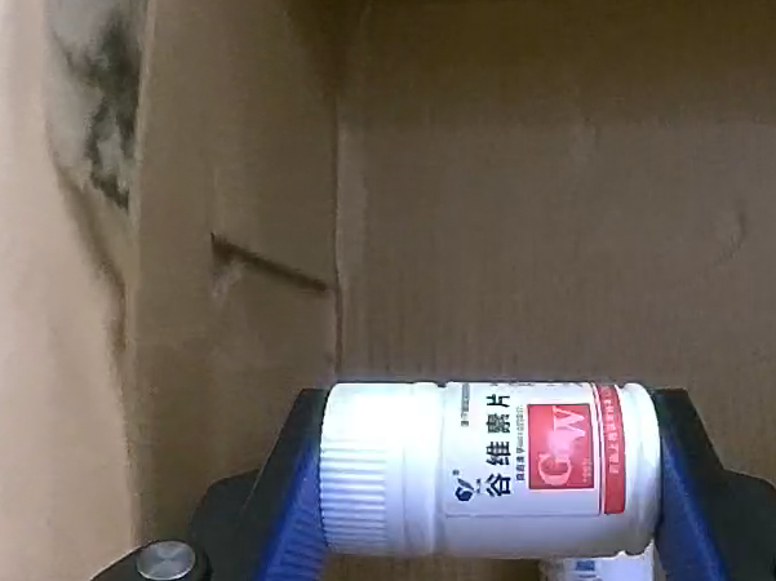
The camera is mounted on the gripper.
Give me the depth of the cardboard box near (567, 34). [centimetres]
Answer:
21.7
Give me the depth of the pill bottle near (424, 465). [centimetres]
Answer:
10.2
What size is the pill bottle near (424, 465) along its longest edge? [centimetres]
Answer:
4.6
